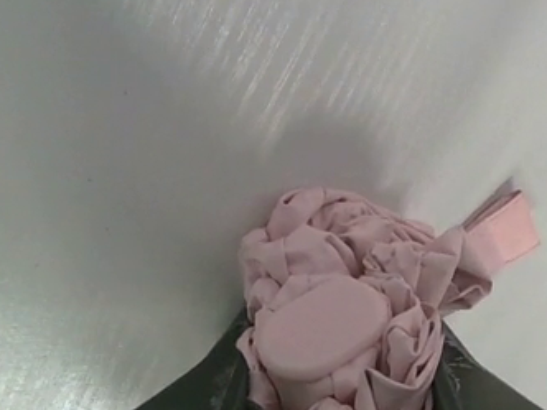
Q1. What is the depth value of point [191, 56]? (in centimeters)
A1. 10.5

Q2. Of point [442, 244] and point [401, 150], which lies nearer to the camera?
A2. point [442, 244]

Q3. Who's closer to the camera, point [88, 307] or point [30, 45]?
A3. point [30, 45]

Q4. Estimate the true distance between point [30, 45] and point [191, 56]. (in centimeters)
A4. 2.4

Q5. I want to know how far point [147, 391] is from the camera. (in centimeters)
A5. 14.7

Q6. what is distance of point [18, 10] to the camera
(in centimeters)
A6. 8.8

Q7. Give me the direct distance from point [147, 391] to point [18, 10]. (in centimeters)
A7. 8.9

